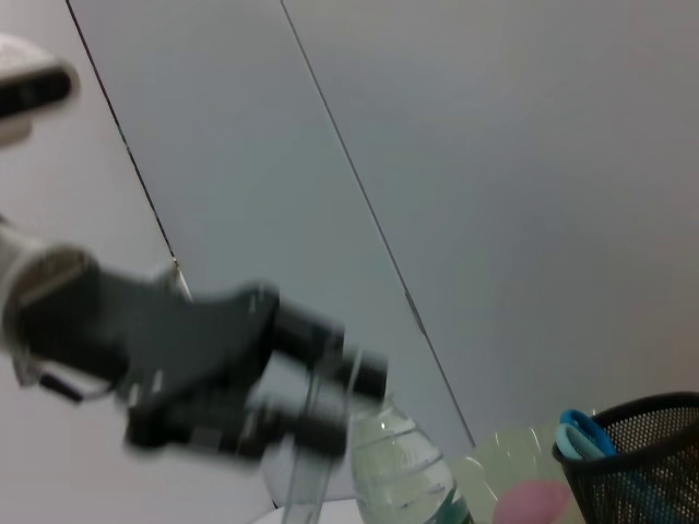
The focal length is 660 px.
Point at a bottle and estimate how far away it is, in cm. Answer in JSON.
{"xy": [404, 479], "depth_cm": 37.8}
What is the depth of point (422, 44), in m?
0.60
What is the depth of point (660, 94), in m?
0.48
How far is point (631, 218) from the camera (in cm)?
51.6
